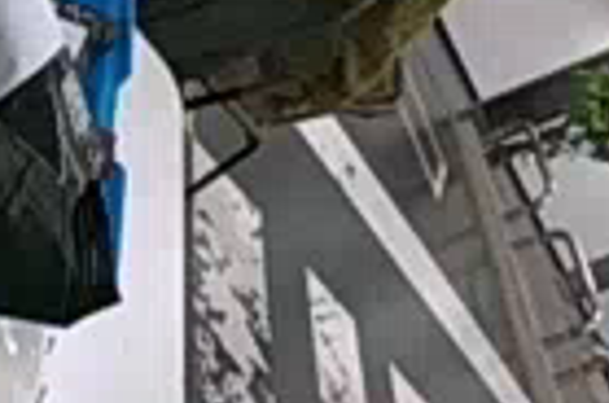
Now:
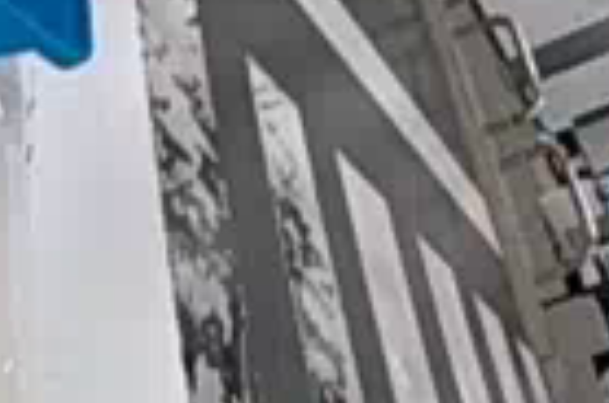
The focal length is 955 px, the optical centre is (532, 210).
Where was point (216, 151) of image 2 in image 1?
[269, 363]
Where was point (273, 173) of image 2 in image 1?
[325, 386]
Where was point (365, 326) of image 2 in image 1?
out of view
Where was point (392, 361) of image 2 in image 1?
out of view
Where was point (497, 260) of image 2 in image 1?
out of view
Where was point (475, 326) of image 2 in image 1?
out of view
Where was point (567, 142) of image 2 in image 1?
out of view
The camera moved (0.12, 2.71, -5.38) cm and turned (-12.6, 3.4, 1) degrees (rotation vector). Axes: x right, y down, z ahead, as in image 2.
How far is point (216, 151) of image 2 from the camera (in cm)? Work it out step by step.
Same point in image 1: (269, 363)
Lens distortion: small
With the camera's turn undone = (269, 363) rotated by (12.6, -3.4, -1) degrees = (211, 158)
Shift in y = 158 - 151 = 7 px, too small to triangulate
Estimated depth ≈ 281.9 cm
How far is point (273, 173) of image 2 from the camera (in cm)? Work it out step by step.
Same point in image 1: (325, 386)
Lens distortion: small
With the camera's turn undone = (325, 386) rotated by (12.6, -3.4, -1) degrees = (270, 179)
Shift in y = 179 - 173 = 6 px, too small to triangulate
Estimated depth ≈ 321.9 cm
